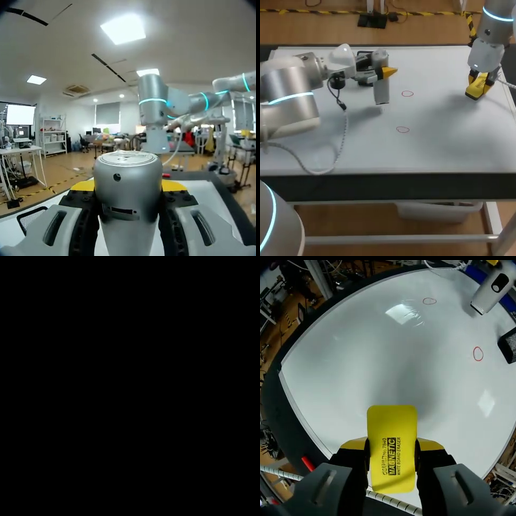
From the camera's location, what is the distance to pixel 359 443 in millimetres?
82

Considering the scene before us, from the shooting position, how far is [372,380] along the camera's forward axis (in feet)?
0.57

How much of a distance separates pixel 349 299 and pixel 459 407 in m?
0.34

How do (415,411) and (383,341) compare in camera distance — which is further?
(383,341)

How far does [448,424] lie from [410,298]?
10.81 inches

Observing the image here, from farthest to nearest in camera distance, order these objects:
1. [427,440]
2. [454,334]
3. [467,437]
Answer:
[454,334] > [467,437] > [427,440]

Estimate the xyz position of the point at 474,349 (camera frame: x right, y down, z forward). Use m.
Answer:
(0.185, -0.085, 0.178)

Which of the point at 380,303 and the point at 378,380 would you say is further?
the point at 380,303

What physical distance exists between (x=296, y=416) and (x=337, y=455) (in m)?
0.18

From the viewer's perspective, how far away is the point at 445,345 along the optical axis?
0.18 meters

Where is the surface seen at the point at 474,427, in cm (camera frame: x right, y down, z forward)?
(16.6, 7.6, 15.8)

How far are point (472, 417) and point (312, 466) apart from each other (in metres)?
0.34

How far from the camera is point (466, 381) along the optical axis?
17.0 centimetres

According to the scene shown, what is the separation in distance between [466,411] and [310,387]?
28.8cm

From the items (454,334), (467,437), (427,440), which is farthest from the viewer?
(454,334)

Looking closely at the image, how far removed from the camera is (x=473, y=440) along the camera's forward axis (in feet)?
0.51

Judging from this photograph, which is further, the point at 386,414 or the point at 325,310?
the point at 325,310

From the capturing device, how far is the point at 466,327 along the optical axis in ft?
0.61

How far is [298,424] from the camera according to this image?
0.17 metres

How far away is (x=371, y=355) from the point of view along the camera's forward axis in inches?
7.03

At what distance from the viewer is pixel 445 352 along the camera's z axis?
177 millimetres

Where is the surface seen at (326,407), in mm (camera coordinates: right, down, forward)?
(-105, 32, 169)
